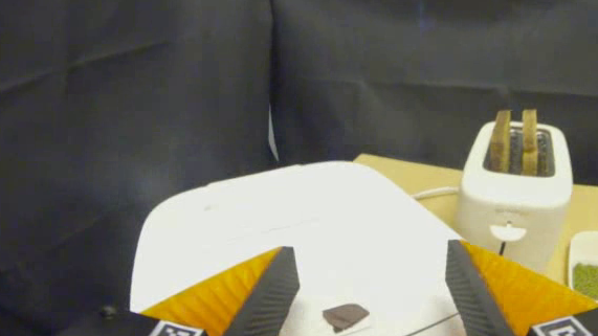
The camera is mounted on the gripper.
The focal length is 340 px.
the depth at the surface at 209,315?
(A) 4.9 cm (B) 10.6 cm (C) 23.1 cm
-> (B) 10.6 cm
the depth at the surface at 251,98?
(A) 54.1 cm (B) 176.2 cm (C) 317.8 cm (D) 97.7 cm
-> (D) 97.7 cm
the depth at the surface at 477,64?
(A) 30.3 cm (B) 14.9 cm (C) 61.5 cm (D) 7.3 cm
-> (C) 61.5 cm
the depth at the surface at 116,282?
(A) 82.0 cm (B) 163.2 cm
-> (A) 82.0 cm
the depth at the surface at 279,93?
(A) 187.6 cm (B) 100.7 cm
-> (B) 100.7 cm
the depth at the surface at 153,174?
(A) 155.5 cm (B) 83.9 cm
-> (B) 83.9 cm
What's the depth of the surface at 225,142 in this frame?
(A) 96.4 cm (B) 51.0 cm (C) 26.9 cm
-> (A) 96.4 cm
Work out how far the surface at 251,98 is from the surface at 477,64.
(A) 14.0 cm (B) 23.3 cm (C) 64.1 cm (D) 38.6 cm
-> (C) 64.1 cm
